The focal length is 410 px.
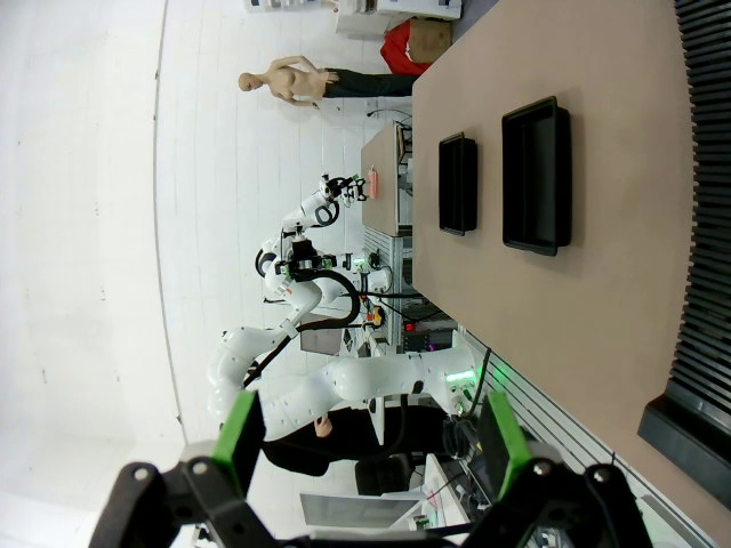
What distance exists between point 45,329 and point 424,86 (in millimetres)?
4121

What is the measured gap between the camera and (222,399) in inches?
40.21

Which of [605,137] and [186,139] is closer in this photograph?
[605,137]

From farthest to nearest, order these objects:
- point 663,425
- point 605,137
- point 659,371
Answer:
point 605,137
point 659,371
point 663,425

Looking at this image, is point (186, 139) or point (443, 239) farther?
point (186, 139)

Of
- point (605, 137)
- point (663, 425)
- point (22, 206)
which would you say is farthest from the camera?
point (22, 206)

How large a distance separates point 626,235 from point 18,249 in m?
4.522

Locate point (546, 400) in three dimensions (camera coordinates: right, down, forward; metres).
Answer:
(0.355, 0.228, 0.726)

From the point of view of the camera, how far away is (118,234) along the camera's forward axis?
3200mm

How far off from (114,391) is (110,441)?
62.7 cm

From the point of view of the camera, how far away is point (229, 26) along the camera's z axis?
305.5 centimetres

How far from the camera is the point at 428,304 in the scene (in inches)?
100.20

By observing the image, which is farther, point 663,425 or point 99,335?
point 99,335

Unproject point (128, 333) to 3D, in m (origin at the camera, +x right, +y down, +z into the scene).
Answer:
(-2.238, 0.471, 3.389)

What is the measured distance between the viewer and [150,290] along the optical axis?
3373 mm

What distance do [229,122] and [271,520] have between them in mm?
3821

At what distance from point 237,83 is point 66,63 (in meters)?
1.830

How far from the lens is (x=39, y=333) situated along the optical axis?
3.158 meters

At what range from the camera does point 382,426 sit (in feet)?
7.724

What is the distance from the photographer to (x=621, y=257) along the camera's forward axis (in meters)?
0.361

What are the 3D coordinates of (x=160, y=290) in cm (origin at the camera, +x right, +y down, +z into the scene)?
(-186.5, 5.9, 339.5)

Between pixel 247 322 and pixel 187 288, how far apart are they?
25.14 inches

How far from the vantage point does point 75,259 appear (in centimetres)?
313.6
